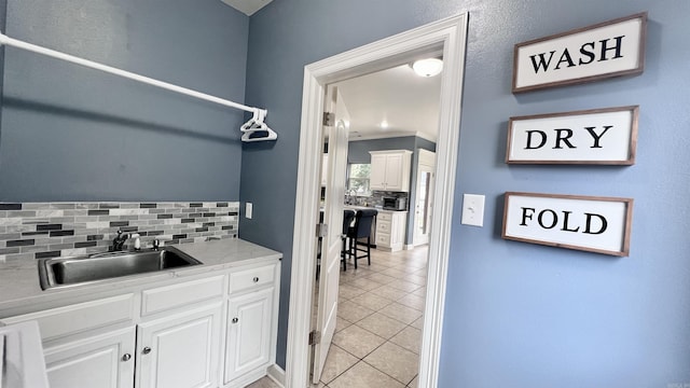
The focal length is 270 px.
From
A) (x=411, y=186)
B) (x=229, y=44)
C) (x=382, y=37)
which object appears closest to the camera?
(x=382, y=37)

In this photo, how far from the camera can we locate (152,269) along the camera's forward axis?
1777 millimetres

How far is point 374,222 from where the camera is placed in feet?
20.0

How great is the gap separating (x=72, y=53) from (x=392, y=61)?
71.3 inches

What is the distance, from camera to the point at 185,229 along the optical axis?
6.62 ft

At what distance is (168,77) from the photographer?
1899 mm

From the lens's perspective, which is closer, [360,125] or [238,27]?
[238,27]

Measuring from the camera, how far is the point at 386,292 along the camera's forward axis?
361 centimetres

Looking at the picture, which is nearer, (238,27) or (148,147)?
(148,147)

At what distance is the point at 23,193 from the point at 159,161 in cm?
65

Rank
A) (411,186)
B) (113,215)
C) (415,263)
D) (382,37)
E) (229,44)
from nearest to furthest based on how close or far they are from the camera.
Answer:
(382,37) → (113,215) → (229,44) → (415,263) → (411,186)

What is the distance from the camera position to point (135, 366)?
1321 millimetres

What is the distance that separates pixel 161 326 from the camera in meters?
1.39

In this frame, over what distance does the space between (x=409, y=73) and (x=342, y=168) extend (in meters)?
1.64

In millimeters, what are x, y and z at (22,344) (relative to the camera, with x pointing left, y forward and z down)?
(848, 713, 395)

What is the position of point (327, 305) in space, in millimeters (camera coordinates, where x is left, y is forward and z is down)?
(134, 2053, 843)

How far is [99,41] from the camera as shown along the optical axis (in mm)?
1624

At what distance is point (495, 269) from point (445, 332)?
0.35 meters

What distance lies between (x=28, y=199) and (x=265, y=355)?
1636 millimetres

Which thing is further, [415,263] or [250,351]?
[415,263]

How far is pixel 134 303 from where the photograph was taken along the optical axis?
1.30m

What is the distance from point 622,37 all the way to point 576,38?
4.5 inches

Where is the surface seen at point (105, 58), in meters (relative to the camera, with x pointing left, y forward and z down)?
(1.45, 1.65, -0.82)
